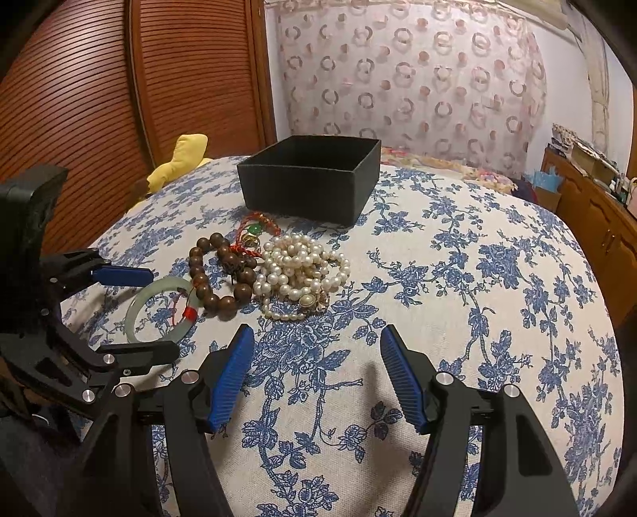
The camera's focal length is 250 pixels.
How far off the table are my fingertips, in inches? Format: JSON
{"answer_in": 0.6}
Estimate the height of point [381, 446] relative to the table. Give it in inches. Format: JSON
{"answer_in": 0.0}
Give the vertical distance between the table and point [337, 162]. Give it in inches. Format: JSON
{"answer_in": 0.8}
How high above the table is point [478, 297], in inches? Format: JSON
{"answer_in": 0.0}
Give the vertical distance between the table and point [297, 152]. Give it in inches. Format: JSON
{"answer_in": 1.3}
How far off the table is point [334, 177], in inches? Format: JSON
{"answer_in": 2.0}
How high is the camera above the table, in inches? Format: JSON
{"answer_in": 5.2}
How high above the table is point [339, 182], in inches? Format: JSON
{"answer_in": 1.8}
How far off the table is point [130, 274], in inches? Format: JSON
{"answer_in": 0.9}
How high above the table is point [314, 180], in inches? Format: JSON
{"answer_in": 1.8}
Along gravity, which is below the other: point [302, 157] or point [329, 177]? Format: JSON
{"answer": "point [302, 157]"}
